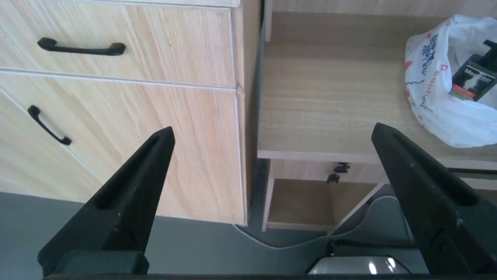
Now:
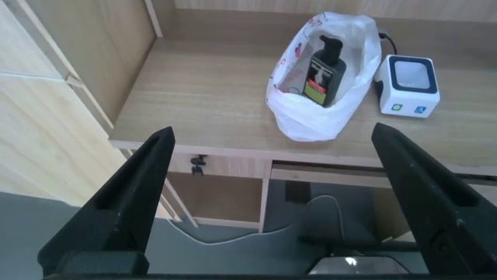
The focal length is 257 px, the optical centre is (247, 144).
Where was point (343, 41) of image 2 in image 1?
[460, 44]
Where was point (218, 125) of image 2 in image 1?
[366, 133]
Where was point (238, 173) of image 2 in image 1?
[363, 180]
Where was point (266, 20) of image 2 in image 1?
[367, 23]
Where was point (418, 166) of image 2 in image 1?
on the gripper
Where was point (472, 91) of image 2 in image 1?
out of view
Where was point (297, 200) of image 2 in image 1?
hidden
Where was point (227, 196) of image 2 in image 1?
[296, 199]
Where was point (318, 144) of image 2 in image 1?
[473, 150]
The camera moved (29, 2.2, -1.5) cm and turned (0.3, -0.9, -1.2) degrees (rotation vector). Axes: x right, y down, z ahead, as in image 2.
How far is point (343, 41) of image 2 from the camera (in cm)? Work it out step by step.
Match in image 1: (460, 44)
Lens distortion: small
With the camera's turn undone = (460, 44) rotated by (-0.3, 0.9, 1.2) degrees = (469, 49)
Parallax in x = 469 − 343 = 126 px
Pixels from centre = 469 − 247 = 222 px
Depth = (focal length × move right − pixels from centre × move ahead) / parallax = (257 × 29 − 222 × (-1.5)) / 126 = (7453 − (-333)) / 126 = 7786 / 126 = 61.8 cm
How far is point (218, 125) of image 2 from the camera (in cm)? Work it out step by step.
Match in image 1: (366, 133)
Lens distortion: small
With the camera's turn undone = (366, 133) rotated by (-0.3, 0.9, 1.2) degrees = (371, 137)
Parallax in x = 371 − 218 = 153 px
Pixels from centre = 371 − 247 = 124 px
Depth = (focal length × move right − pixels from centre × move ahead) / parallax = (257 × 29 − 124 × (-1.5)) / 153 = (7453 − (-186)) / 153 = 7639 / 153 = 49.9 cm
